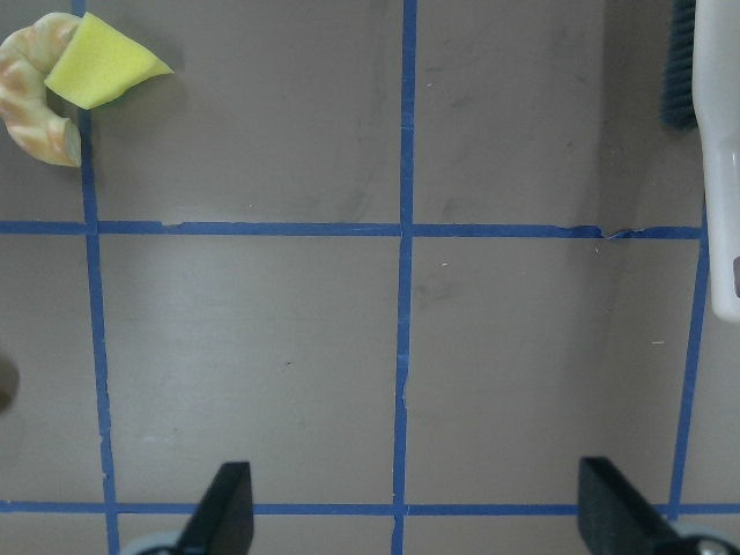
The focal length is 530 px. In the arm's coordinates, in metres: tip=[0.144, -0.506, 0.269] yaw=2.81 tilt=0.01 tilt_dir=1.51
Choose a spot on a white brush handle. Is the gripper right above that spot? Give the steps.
White brush handle: pixel (715, 86)
Spot straight below the gripper: (387, 314)
Gap right in the picture ≈ 0.216 m
Gap up in the picture ≈ 0.159 m
Picture right, in the arm's axes = (cos(yaw), sin(yaw)) = (cos(2.81), sin(2.81)) = (-0.946, 0.326)
Picture up, in the arm's axes = (-sin(yaw), cos(yaw)) = (-0.326, -0.946)
Move = gap right × picture right + gap up × picture up = 0.216 × (-0.946, 0.326) + 0.159 × (-0.326, -0.946) = (-0.256, -0.080) m
Target = tip + move = (0.144, -0.506) + (-0.256, -0.080) = (-0.112, -0.586) m
Distance to move = √((-0.256)² + (-0.080)²) = 0.268 m
Lined up (within 0.02 m)? 0.268 ≥ 0.02, so no
